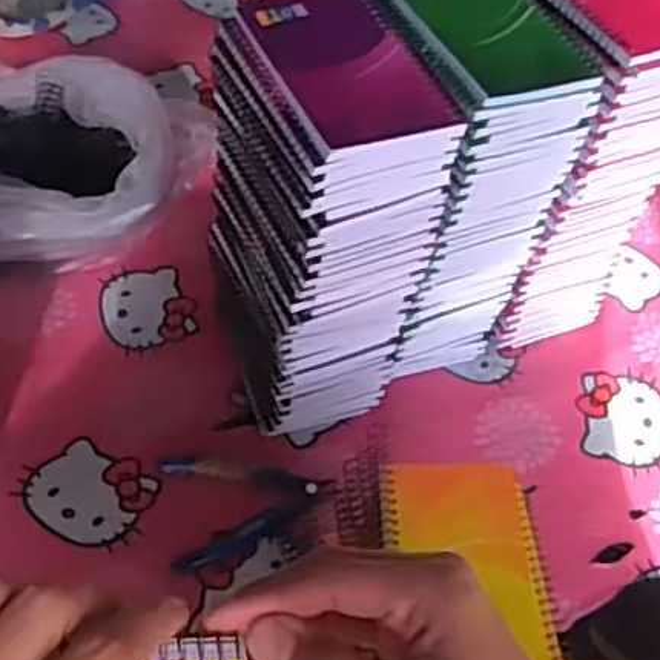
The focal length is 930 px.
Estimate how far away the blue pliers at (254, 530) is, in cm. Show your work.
Opposite edges: (172, 570), (325, 482)
Physical span parallel to the image plane ≈ 12.2 cm
Apparent span = √((325 - 172)² + (570 - 482)²) = 177 px
Distance from the camera = focal length × physical span / apparent span = 930 × 12.2 / 177 = 64.1 cm
